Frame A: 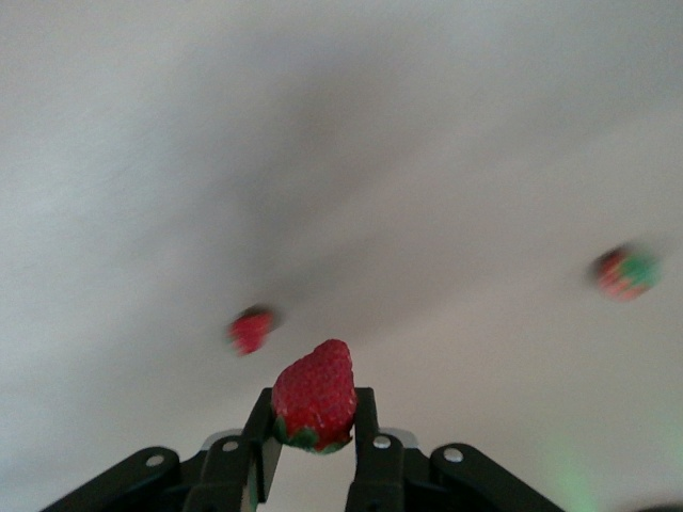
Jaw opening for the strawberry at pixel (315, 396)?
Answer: around 3.0 centimetres
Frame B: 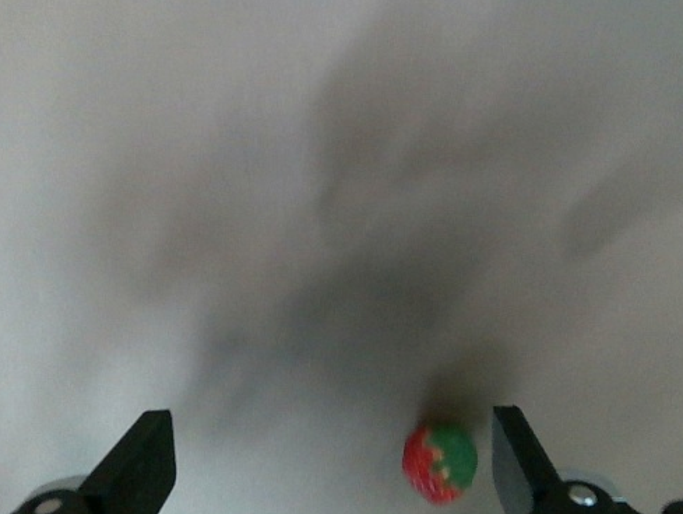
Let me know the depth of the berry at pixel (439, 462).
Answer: around 21.2 centimetres
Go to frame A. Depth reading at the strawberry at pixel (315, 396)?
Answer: around 13.4 centimetres
